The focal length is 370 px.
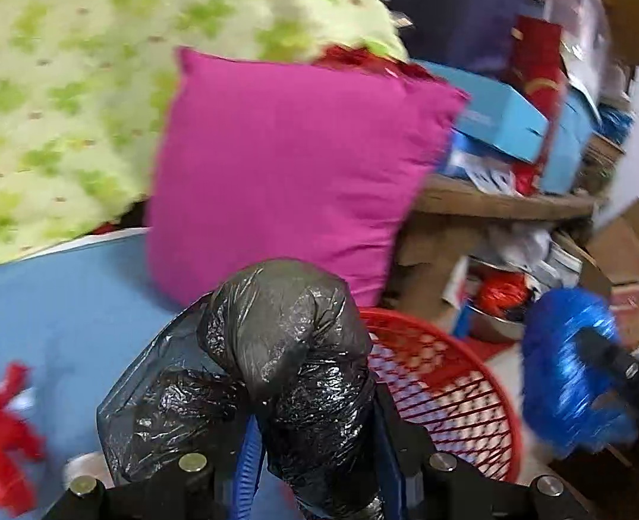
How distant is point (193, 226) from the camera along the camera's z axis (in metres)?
0.425

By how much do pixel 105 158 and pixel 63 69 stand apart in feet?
0.939

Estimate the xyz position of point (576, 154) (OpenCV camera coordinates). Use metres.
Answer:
(0.789, -0.350, 0.893)

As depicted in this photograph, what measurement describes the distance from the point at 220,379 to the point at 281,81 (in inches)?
13.88

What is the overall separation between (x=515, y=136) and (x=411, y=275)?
32.0 cm

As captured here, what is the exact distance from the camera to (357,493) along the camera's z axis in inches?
4.11

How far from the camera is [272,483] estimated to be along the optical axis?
31.1cm

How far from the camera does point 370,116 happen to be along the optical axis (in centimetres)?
33.3

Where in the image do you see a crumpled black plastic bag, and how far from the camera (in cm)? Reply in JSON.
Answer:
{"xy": [277, 362], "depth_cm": 10.7}

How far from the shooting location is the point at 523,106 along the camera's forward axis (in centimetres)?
51.2

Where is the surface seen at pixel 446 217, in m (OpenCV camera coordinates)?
(0.204, -0.072, 0.565)

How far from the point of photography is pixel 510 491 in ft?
0.209

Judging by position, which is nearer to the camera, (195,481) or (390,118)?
(195,481)

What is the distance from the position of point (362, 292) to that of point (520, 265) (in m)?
0.977

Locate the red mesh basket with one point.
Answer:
(456,397)

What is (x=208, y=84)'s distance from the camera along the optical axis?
409 millimetres

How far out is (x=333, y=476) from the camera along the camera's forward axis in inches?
4.06

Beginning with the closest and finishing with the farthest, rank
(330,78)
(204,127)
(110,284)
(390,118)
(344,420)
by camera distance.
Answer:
1. (344,420)
2. (390,118)
3. (330,78)
4. (204,127)
5. (110,284)

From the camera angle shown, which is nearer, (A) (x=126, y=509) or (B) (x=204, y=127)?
(A) (x=126, y=509)

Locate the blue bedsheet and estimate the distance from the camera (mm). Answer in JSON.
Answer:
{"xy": [16, 320], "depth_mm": 415}
